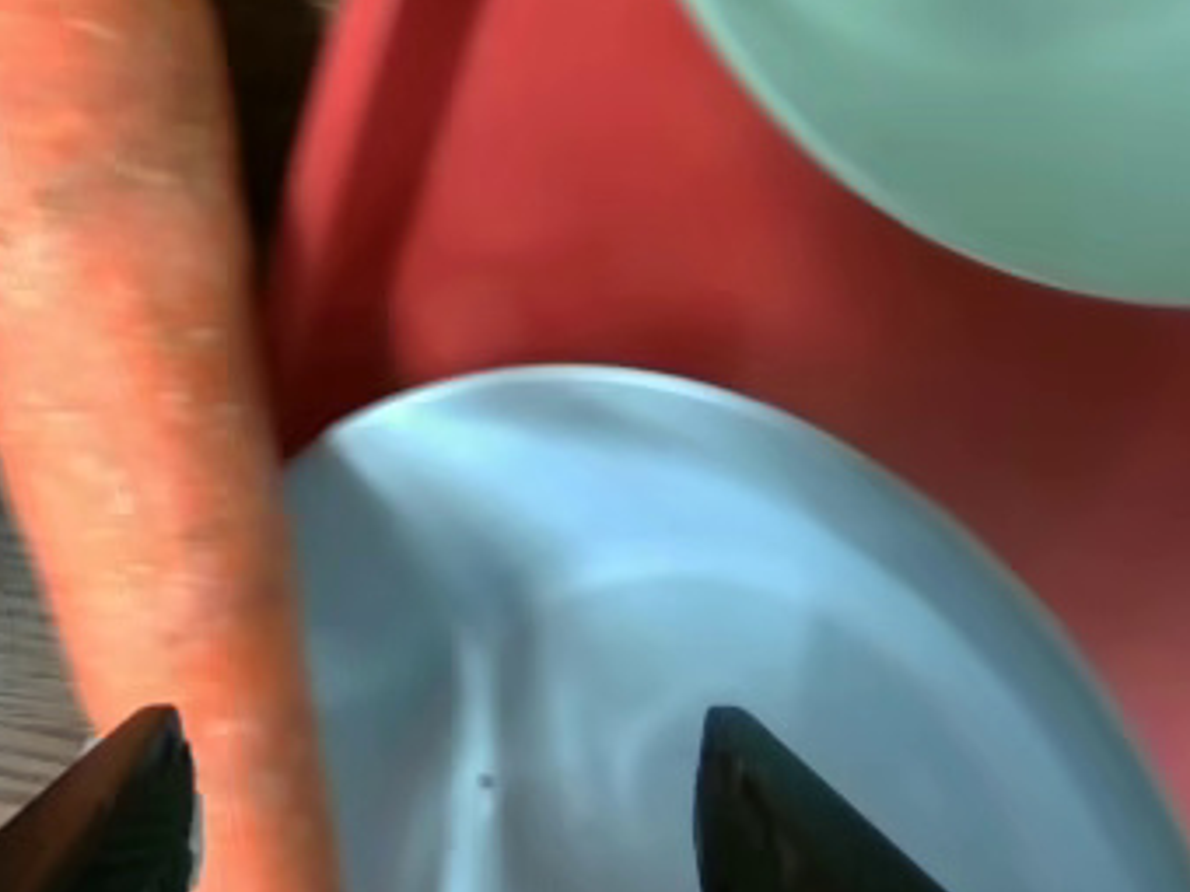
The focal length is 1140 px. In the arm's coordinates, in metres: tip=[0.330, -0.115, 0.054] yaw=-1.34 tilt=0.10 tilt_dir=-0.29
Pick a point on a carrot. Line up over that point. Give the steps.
Carrot: pixel (19, 33)
Spot straight below the gripper: (428, 504)
Offset right in the image ≈ -0.038 m
Offset up in the image ≈ 0.056 m
Image right, in the arm's axes = (cos(yaw), sin(yaw)) = (cos(-1.34), sin(-1.34)) = (0.229, -0.973)
Image up, in the arm's axes = (-sin(yaw), cos(yaw)) = (0.973, 0.229)
Move = offset right · image right + offset up · image up = -0.038 · (0.229, -0.973) + 0.056 · (0.973, 0.229) = (0.046, 0.050) m
Target = tip + move = (0.330, -0.115) + (0.046, 0.050) = (0.376, -0.065) m
Length of the move = √(0.046² + 0.050²) = 0.068 m
Lined up before the move (within 0.02 m)? 0.068 ≥ 0.02, so no
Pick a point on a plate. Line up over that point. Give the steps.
Plate: pixel (603, 554)
Spot straight below the gripper: (428, 504)
Offset right in the image ≈ 0.022 m
Offset up in the image ≈ -0.009 m
Image right, in the arm's axes = (cos(yaw), sin(yaw)) = (cos(-1.34), sin(-1.34)) = (0.229, -0.973)
Image up, in the arm's axes = (-sin(yaw), cos(yaw)) = (0.973, 0.229)
Move = offset right · image right + offset up · image up = 0.022 · (0.229, -0.973) + (-0.009) · (0.973, 0.229) = (-0.004, -0.023) m
Target = tip + move = (0.330, -0.115) + (-0.004, -0.023) = (0.326, -0.138) m
Length of the move = √((-0.004)² + (-0.023)²) = 0.023 m
Lined up before the move (within 0.02 m)? 0.023 ≥ 0.02, so no
